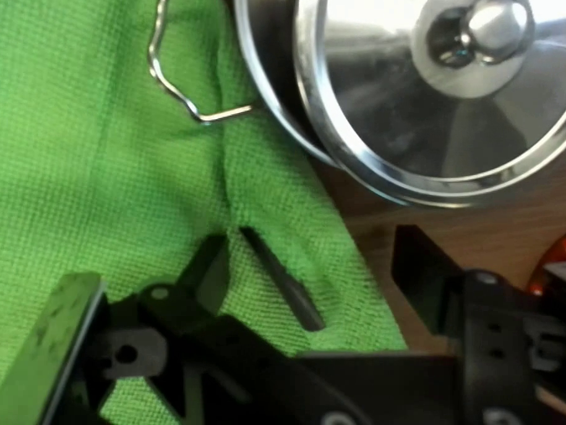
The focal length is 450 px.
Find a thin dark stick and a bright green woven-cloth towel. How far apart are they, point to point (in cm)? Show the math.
Thin dark stick: at (282, 279), depth ≈ 15.1 cm
Bright green woven-cloth towel: at (25, 165), depth ≈ 13.5 cm
Gap across the image ≈ 8.6 cm
Depth gap = 15.1 - 13.5 = 1.6 cm
Straight-line distance = √(gap across the image² + depth gap²) = √(8.6² + 1.6²) = 8.7 cm
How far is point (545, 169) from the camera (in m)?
0.144
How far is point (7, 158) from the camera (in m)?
0.134
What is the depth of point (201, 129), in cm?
14.3
